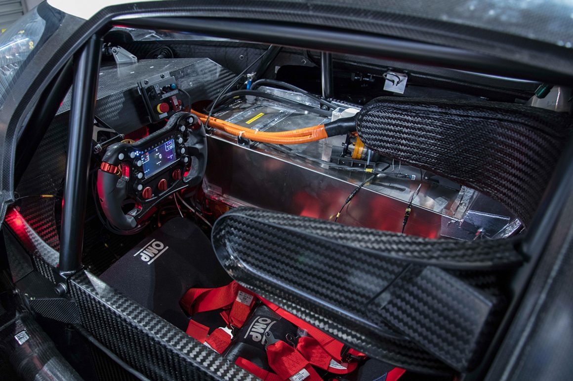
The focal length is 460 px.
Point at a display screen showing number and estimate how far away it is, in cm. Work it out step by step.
Pixel: (158, 158)
Opposite edges: (143, 171), (174, 144)
Size in the image = √((174 − 143)² + (171 − 144)²) = 41 px
True size ≈ 9.4 cm
Distance = focal length × true size ÷ size in the image = 460 × 9.4 ÷ 41 = 105.5 cm
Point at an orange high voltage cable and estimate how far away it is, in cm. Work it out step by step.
Pixel: (268, 136)
Opposite edges: (191, 111), (326, 137)
Size in the image = √((326 − 191)² + (137 − 111)²) = 137 px
True size ≈ 33.5 cm
Distance = focal length × true size ÷ size in the image = 460 × 33.5 ÷ 137 = 112.5 cm
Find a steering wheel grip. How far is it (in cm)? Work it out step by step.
Pixel: (114, 200)
Opposite edges: (102, 171), (126, 230)
Size in the image = √((126 − 102)² + (230 − 171)²) = 64 px
True size ≈ 13.6 cm
Distance = focal length × true size ÷ size in the image = 460 × 13.6 ÷ 64 = 97.8 cm
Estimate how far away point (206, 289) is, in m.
1.14
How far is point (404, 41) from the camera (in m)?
0.52
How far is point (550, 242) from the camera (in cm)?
48.2
